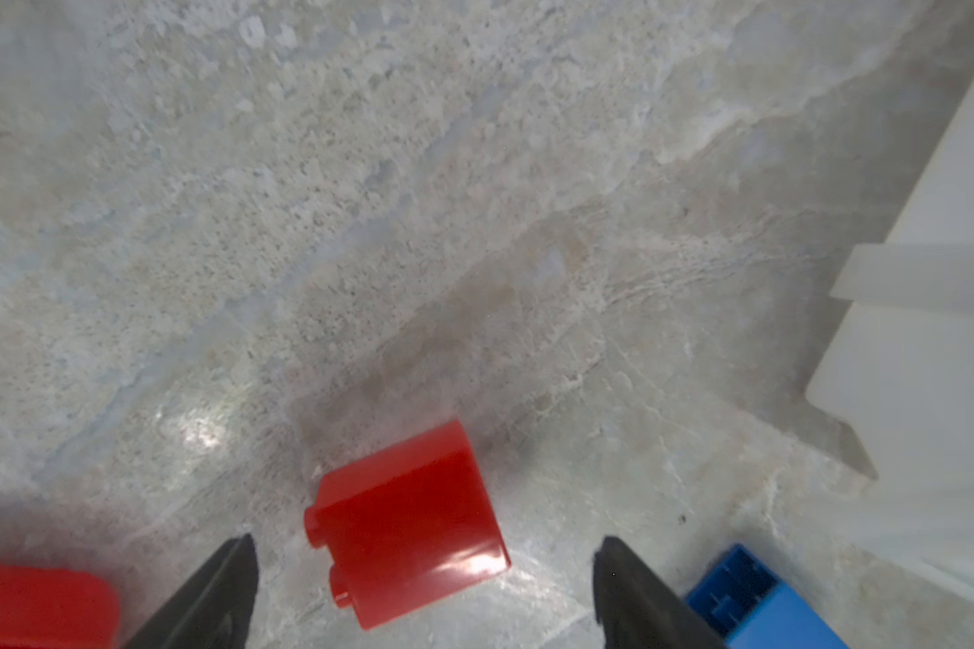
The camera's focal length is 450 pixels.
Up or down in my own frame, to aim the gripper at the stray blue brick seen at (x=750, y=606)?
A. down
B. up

A

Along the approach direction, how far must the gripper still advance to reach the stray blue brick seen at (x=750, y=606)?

0.008 m

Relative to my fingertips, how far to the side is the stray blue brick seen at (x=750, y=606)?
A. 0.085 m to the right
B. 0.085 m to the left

A

